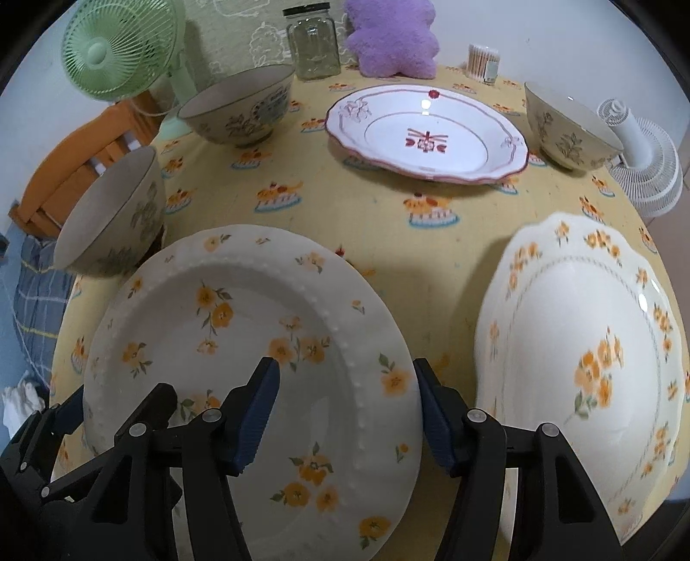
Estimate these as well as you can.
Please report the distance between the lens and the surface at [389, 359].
~9.9 centimeters

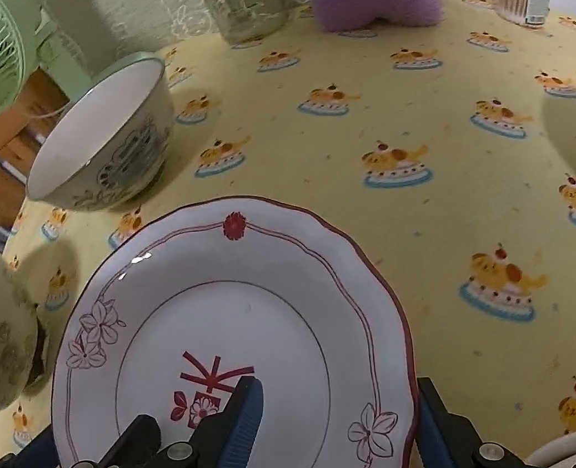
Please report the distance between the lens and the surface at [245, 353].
~14.3 centimeters

